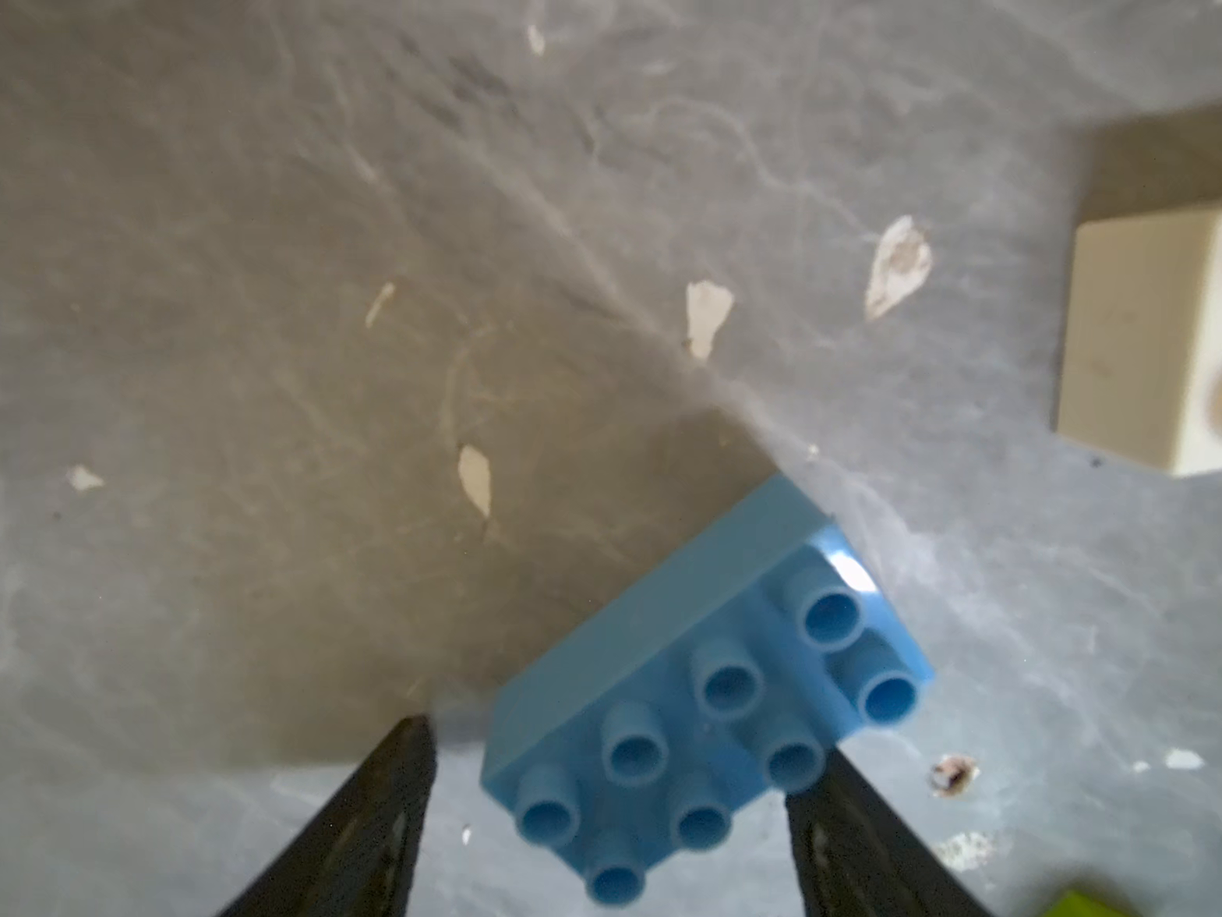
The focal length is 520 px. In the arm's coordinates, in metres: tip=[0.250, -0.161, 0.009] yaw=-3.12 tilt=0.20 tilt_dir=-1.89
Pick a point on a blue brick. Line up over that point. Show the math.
Blue brick: pixel (690, 703)
Where the gripper would land: (597, 751)
Error right in the picture ≈ 0.012 m
Error up in the picture ≈ 0.023 m
Picture right, in the arm's axes = (cos(yaw), sin(yaw)) = (cos(-3.12), sin(-3.12)) = (-1.000, -0.022)
Picture up, in the arm's axes = (-sin(yaw), cos(yaw)) = (0.022, -1.000)
Move = error right × picture right + error up × picture up = 0.012 × (-1.000, -0.022) + 0.023 × (0.022, -1.000) = (-0.011, -0.023) m
Goal = tip + move = (0.250, -0.161) + (-0.011, -0.023) = (0.239, -0.184) m
Distance to move = √((-0.011)² + (-0.023)²) = 0.025 m
Already lined up (within 0.02 m)? 0.025 ≥ 0.02, so no
